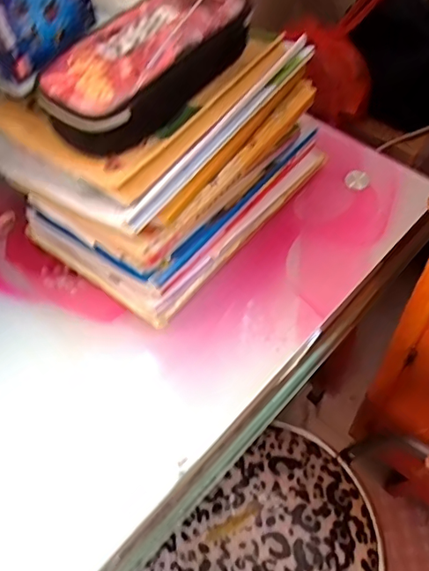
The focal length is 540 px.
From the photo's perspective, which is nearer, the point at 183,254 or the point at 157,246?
the point at 157,246

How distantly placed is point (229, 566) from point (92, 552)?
292mm

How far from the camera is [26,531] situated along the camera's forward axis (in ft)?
1.616

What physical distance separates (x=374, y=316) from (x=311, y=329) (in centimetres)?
55.0

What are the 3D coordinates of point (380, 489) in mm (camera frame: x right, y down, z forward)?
(372, 458, 1170)

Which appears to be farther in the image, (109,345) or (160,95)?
(109,345)

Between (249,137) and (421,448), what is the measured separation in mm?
427

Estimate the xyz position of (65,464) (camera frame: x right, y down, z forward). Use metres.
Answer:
(-0.150, 0.181, 0.532)

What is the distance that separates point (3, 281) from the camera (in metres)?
0.646

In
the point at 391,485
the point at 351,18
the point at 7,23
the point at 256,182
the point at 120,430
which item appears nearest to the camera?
the point at 7,23

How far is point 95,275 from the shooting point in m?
0.611

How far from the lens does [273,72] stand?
0.564 m

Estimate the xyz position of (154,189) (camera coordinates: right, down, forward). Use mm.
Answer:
(-53, -85, 484)

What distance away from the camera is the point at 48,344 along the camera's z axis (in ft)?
1.984

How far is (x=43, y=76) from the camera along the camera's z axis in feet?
1.596

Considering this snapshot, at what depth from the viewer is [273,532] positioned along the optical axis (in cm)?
72.2

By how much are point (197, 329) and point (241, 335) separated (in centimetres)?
4.8

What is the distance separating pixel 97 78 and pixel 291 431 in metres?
0.589

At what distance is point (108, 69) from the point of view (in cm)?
47.6

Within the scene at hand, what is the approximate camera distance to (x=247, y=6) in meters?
0.532

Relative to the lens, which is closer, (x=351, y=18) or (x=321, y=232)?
(x=321, y=232)

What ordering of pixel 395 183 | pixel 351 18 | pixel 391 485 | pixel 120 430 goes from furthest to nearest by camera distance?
pixel 391 485 → pixel 351 18 → pixel 395 183 → pixel 120 430

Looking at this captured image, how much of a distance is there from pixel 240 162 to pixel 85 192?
163mm
